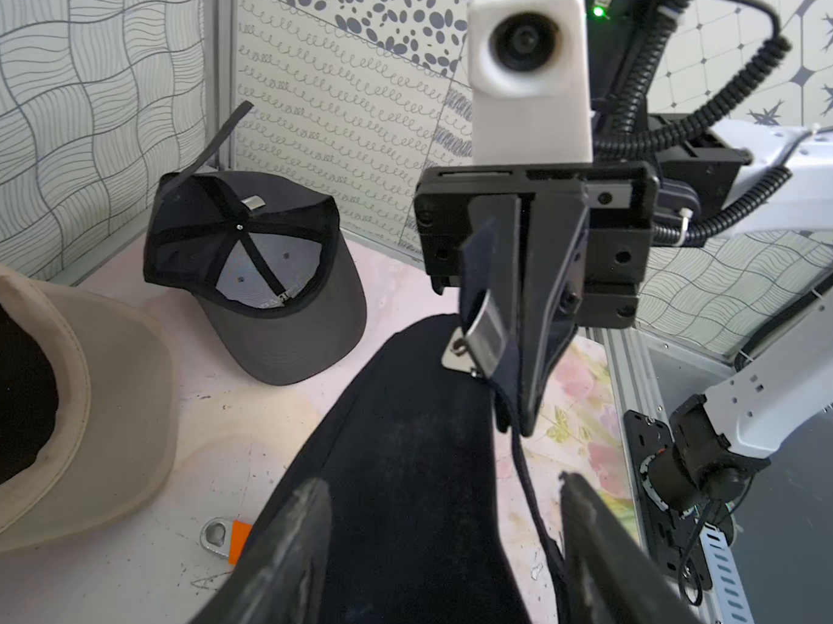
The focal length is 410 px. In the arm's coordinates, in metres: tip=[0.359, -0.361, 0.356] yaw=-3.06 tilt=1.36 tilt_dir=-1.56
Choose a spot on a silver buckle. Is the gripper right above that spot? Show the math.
Silver buckle: at (477, 335)
Spot straight below the gripper: below the picture
Error right in the picture: about 0.005 m
Error up in the picture: about 0.035 m
Picture right, in the arm's axes = (cos(yaw), sin(yaw)) = (cos(-3.06), sin(-3.06)) = (-0.997, -0.082)
Picture up, in the arm's axes = (-sin(yaw), cos(yaw)) = (0.082, -0.997)
Move = error right * picture right + error up * picture up = 0.005 * (-0.997, -0.082) + 0.035 * (0.082, -0.997) = (-0.002, -0.035) m
Goal = tip + move = (0.359, -0.361) + (-0.002, -0.035) = (0.357, -0.396) m
Length of the move = sqrt((-0.002)^2 + (-0.035)^2) = 0.035 m
Lined up (within 0.02 m)? 0.035 >= 0.02, so no
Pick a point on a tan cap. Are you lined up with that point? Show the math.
Tan cap: at (27, 393)
Spot straight below the gripper: below the picture
Error right in the picture: about -0.276 m
Error up in the picture: about 0.161 m
Picture right, in the arm's axes = (cos(yaw), sin(yaw)) = (cos(-3.06), sin(-3.06)) = (-0.997, -0.082)
Picture up, in the arm's axes = (-sin(yaw), cos(yaw)) = (0.082, -0.997)
Move = error right * picture right + error up * picture up = -0.276 * (-0.997, -0.082) + 0.161 * (0.082, -0.997) = (0.288, -0.138) m
Goal = tip + move = (0.359, -0.361) + (0.288, -0.138) = (0.647, -0.499) m
Length of the move = sqrt(0.288^2 + (-0.138)^2) = 0.319 m
Lined up (within 0.02 m)? 0.319 >= 0.02, so no
